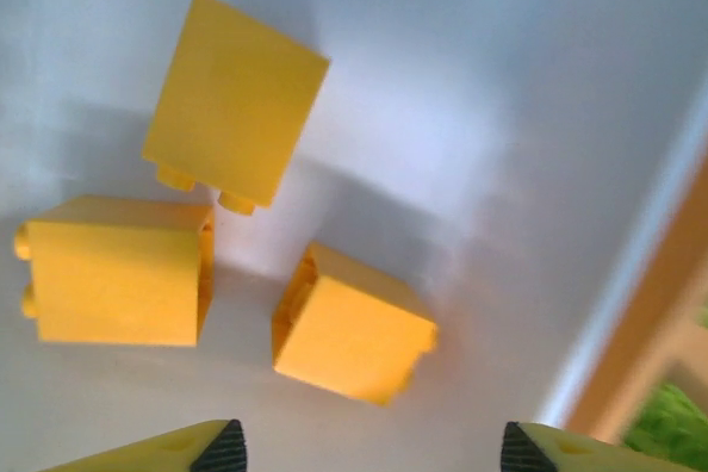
(1) Please identify which of the green brick at [683, 424] and the white tub at [488, 132] is closest to the gripper fingertips.
Solution: the white tub
(2) lateral/vertical alignment correction for the orange tub at [647, 336]
Solution: right: 6.7 cm, up: 0.8 cm
(3) 1.3 cm forward along the gripper axis — would that still leave it short of the orange tub at [647, 336]?
Solution: yes
